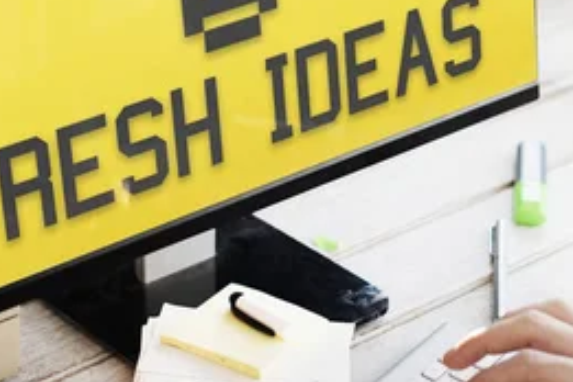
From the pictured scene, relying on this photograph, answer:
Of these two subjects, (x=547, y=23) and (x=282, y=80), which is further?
(x=547, y=23)

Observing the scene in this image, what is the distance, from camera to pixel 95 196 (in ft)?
3.54

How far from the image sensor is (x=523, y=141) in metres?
1.42

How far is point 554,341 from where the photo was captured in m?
1.05

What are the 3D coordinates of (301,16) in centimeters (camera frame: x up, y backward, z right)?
(13, -114, 1)

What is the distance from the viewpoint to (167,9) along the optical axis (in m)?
1.07

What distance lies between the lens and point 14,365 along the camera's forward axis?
114 centimetres

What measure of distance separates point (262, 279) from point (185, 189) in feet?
0.44

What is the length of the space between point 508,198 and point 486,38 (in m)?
0.16

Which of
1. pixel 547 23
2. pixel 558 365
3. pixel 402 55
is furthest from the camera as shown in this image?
pixel 547 23

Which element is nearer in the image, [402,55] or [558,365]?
[558,365]

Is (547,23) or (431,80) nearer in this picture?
(431,80)

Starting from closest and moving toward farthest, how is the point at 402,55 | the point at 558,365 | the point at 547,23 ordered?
1. the point at 558,365
2. the point at 402,55
3. the point at 547,23

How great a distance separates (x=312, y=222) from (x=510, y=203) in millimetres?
178

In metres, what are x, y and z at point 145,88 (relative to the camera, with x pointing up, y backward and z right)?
(0.07, -1.08, -0.10)

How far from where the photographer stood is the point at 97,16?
1036 mm

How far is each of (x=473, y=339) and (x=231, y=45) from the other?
28cm

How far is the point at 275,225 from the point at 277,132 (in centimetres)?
17

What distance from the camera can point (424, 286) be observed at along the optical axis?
123 centimetres

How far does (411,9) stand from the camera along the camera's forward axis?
120 centimetres

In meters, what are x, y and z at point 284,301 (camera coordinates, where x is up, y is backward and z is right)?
(-0.09, -1.17, 0.00)

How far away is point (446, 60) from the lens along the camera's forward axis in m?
1.23

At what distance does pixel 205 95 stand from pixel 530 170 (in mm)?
373
